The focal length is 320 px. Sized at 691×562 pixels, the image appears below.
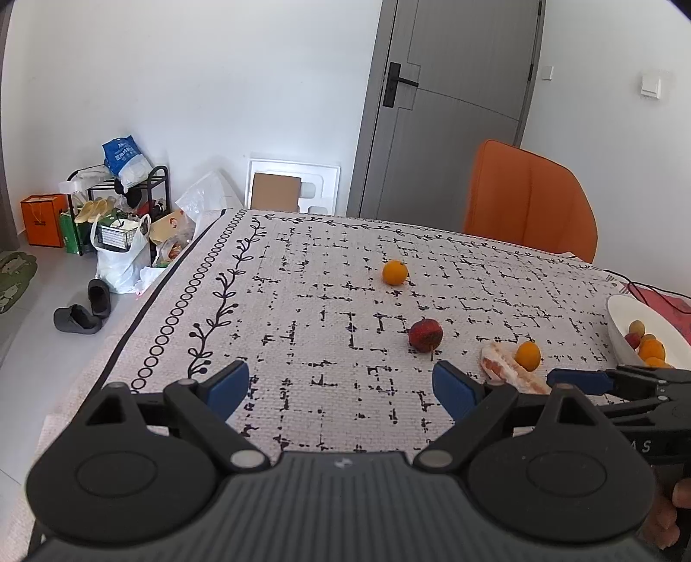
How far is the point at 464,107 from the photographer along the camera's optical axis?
1.376 meters

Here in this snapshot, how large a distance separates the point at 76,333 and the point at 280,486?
1.530 metres

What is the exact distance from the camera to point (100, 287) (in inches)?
47.64

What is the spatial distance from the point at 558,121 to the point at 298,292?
1587 mm

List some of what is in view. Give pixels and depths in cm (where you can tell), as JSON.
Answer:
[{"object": "white bowl", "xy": [656, 329]}, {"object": "red fruit", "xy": [426, 334], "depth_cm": 22.8}]

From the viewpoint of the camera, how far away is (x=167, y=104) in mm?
1295

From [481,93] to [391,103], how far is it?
0.495 meters

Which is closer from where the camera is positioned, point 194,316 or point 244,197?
point 194,316

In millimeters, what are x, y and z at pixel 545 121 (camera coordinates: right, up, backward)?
(1028, 847, -1228)

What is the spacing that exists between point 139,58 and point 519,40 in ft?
6.659

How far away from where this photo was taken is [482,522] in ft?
0.131

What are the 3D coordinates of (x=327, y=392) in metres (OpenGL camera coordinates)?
(-0.010, -0.065, -0.194)

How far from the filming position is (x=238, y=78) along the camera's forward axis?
1.272m

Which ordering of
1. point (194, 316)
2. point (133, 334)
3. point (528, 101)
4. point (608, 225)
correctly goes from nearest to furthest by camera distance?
point (133, 334) < point (194, 316) < point (608, 225) < point (528, 101)

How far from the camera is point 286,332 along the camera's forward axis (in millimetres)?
237

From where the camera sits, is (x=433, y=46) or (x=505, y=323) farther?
(x=433, y=46)

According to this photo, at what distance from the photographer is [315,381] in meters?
0.200

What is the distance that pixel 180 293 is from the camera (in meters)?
0.254
